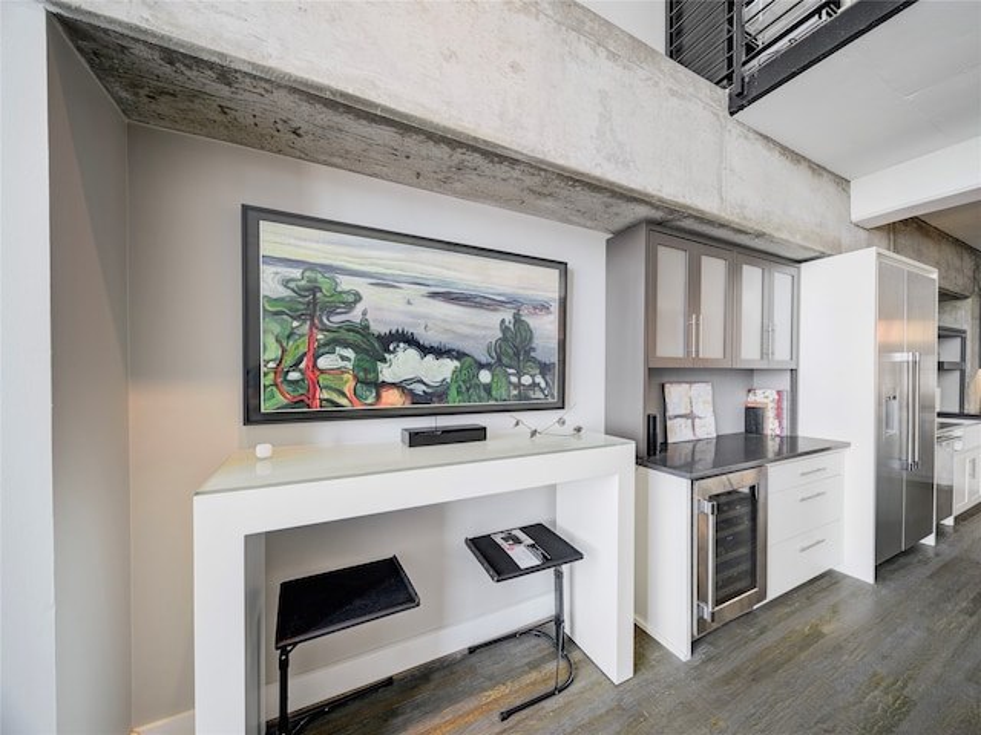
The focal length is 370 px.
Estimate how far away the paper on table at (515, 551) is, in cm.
173.5
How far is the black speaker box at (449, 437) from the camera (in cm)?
167.4
